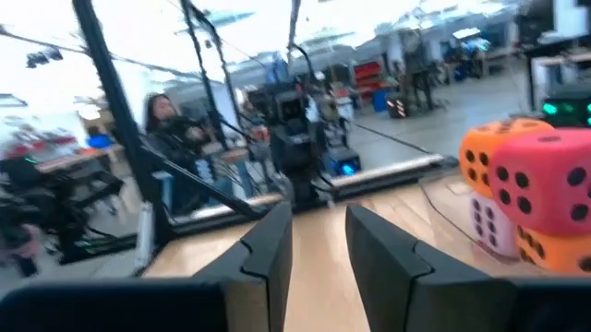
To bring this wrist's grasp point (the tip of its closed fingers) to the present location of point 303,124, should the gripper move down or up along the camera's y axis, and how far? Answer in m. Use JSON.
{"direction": "up", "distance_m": 0.094}

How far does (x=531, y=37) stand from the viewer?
132.13 inches

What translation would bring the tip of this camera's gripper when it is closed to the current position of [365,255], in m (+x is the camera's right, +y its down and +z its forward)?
(0.009, 0.007, -0.024)

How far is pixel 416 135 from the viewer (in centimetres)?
449.9

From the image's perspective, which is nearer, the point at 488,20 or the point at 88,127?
the point at 88,127

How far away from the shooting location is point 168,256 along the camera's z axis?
64.4 cm

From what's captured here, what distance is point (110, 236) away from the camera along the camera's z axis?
815 millimetres

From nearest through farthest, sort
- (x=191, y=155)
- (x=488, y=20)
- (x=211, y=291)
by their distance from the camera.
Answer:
(x=211, y=291), (x=191, y=155), (x=488, y=20)

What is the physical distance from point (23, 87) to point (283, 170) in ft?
13.71

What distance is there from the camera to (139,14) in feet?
12.80

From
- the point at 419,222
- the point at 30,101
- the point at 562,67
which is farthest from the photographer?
the point at 30,101

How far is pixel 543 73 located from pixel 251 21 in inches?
152.37

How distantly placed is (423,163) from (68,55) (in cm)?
454.1

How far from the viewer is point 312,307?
38.4 centimetres

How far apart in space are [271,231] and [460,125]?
496.2 centimetres

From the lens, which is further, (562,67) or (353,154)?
(562,67)

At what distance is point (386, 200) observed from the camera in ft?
2.14

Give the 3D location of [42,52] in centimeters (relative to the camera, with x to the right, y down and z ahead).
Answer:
(-298.2, -132.7, 350.4)

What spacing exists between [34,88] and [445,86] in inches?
240.78

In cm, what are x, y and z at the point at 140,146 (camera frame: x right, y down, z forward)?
(-35.8, -4.3, 69.3)

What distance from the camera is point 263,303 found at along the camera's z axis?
56 millimetres

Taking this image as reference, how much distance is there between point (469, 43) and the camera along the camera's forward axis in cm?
512.8

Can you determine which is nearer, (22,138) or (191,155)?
(191,155)

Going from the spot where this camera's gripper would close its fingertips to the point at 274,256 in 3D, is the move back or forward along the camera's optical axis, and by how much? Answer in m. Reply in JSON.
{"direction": "back", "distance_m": 0.043}

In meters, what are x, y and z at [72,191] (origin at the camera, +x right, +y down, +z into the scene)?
(-0.585, 0.071, 0.782)

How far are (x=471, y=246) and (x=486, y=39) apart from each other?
598.8 cm

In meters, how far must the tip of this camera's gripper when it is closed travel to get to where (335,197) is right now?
0.60
